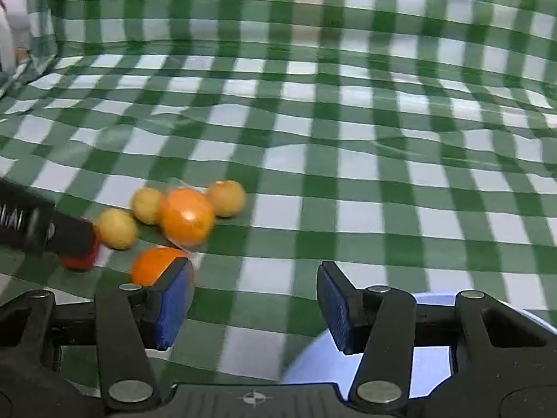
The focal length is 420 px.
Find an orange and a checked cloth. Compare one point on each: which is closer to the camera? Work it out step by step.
Orange: at (185, 213), depth ≈ 27.3 cm
Checked cloth: at (423, 19), depth ≈ 45.7 cm
Comparison: 27.3 < 45.7
Closer: orange
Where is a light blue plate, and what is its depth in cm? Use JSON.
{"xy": [320, 363], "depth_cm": 19.3}
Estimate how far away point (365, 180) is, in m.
0.331
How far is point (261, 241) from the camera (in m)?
0.287
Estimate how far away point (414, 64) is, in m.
0.485
